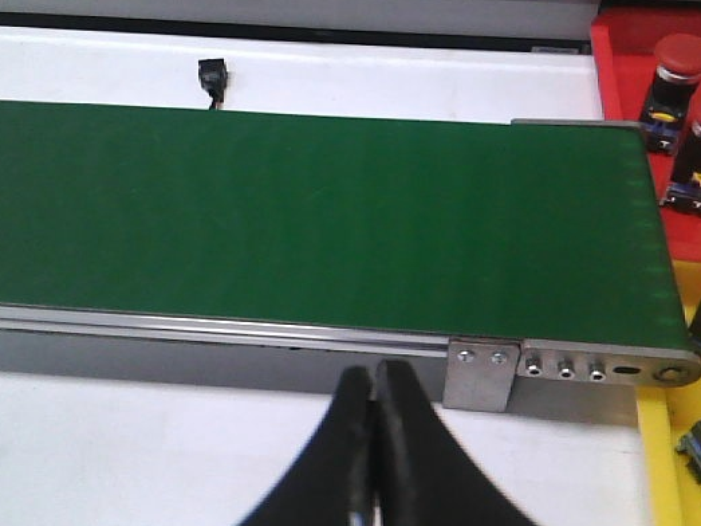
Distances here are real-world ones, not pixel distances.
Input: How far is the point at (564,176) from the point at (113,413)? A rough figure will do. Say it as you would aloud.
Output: Eleven inches.
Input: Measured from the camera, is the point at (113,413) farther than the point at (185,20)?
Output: No.
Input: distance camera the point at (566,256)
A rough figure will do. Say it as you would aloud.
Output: Thirteen inches.
